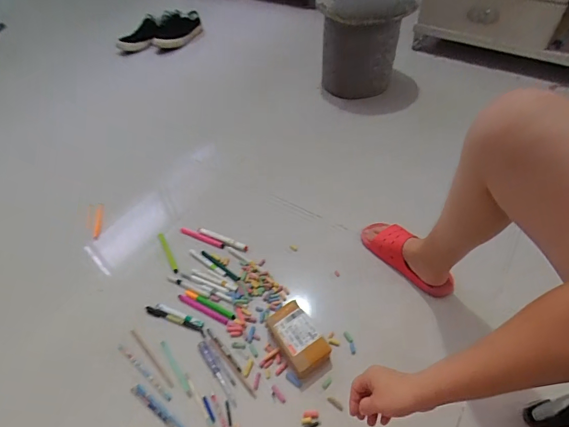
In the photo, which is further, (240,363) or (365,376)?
(240,363)

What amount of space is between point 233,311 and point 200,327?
83 millimetres

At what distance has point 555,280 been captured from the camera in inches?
29.99

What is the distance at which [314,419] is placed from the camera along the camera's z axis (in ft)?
2.262

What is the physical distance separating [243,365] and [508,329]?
1.738 ft

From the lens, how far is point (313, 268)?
0.946 meters

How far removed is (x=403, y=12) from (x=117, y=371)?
1.386 metres

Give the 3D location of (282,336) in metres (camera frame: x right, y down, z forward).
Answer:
(-0.005, 0.259, 0.755)

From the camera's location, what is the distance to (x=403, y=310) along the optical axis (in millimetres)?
819

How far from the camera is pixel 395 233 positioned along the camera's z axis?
90.4cm

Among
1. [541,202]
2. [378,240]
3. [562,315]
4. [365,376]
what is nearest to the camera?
[562,315]

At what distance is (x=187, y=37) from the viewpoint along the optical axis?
6.101 ft

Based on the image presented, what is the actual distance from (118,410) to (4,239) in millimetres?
1599

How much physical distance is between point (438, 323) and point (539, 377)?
0.417 metres

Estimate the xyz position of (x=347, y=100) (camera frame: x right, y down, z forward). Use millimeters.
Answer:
(250, -446, 1419)

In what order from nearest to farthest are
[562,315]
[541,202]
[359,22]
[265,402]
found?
[562,315] → [541,202] → [265,402] → [359,22]

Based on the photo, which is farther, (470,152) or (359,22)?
(359,22)

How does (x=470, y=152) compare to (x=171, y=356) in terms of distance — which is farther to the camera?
(x=171, y=356)

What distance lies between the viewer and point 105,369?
30.51 inches

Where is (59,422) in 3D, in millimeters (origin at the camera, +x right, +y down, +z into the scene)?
(-442, 411, 704)

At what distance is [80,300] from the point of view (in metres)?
0.838

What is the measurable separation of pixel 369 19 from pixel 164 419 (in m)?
1.353

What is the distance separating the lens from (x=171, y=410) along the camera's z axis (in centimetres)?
71.6
